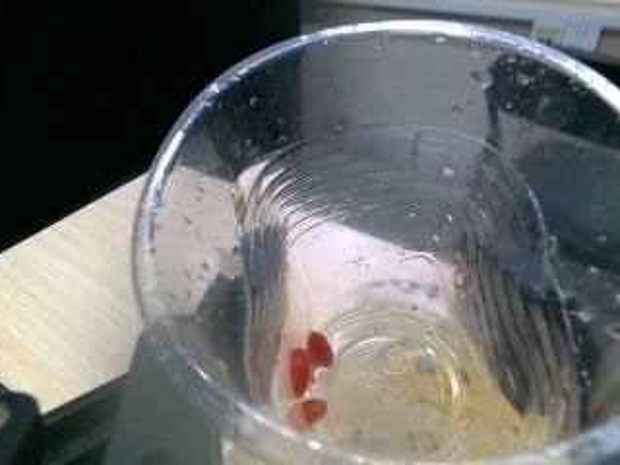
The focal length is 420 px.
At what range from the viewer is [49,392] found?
15.14 inches

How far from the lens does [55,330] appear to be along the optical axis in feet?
1.437

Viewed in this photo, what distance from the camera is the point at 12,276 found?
1.645 feet

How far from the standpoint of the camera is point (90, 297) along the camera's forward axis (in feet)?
1.539

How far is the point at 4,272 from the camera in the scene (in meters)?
0.508

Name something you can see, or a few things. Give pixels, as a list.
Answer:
- cup (429,241)
